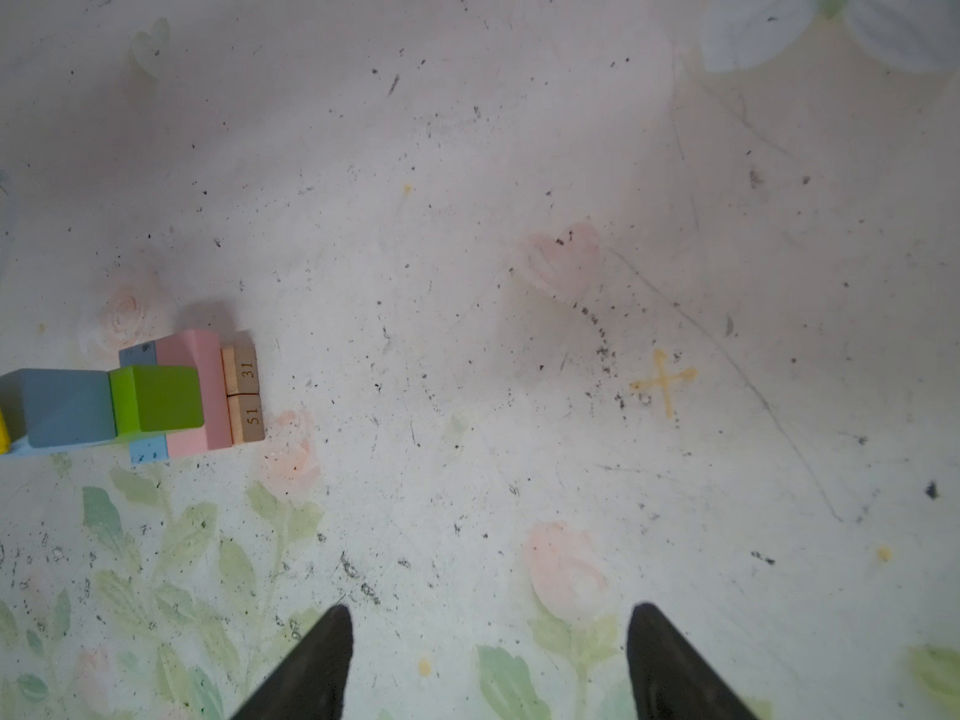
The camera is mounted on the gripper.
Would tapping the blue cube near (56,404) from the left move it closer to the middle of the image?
yes
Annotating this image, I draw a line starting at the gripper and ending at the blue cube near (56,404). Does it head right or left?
left
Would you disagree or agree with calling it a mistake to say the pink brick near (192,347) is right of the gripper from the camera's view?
agree
